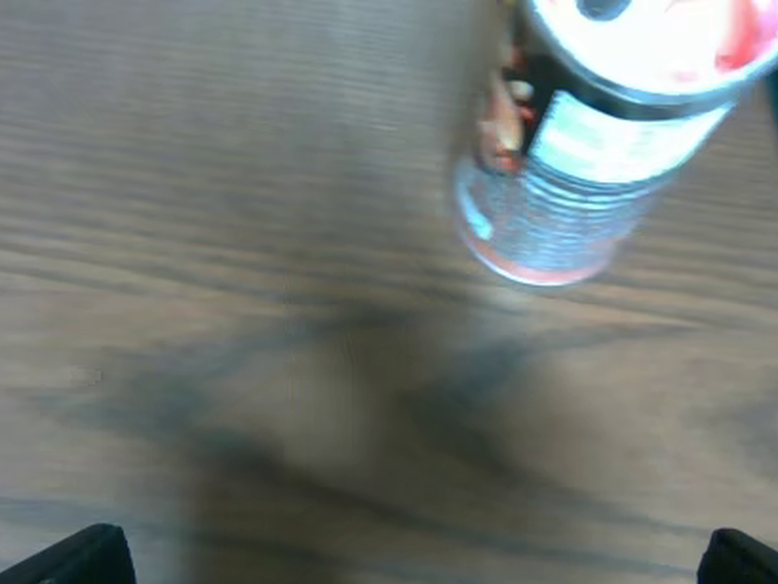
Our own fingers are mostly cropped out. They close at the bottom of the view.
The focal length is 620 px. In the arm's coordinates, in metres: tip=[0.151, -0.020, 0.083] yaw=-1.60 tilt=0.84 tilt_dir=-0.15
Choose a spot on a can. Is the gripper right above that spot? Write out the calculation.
Can: at (622, 75)
Going straight down, the gripper lands at: (361, 573)
Error right in the picture ≈ 0.048 m
Error up in the picture ≈ 0.102 m
Picture right, in the arm's axes = (cos(yaw), sin(yaw)) = (cos(-1.60), sin(-1.60)) = (-0.029, -1.000)
Picture up, in the arm's axes = (-sin(yaw), cos(yaw)) = (1.000, -0.029)
Move = error right * picture right + error up * picture up = 0.048 * (-0.029, -1.000) + 0.102 * (1.000, -0.029) = (0.101, -0.051) m
Goal = tip + move = (0.151, -0.020) + (0.101, -0.051) = (0.252, -0.071) m
Distance to move = sqrt(0.101^2 + (-0.051)^2) = 0.113 m
Lined up (within 0.02 m)? 0.113 >= 0.02, so no
